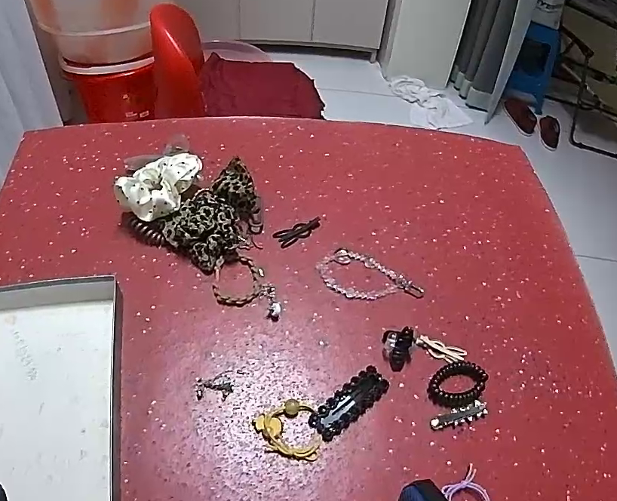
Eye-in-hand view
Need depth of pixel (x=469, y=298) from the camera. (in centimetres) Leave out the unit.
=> 50.1
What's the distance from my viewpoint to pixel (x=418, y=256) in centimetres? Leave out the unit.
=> 52.5
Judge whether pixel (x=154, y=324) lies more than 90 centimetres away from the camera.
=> no
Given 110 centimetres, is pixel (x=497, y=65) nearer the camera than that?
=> no
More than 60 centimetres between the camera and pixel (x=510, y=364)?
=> no
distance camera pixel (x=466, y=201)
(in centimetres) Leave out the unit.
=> 60.0
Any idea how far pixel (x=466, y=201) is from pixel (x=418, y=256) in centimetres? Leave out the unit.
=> 13.7
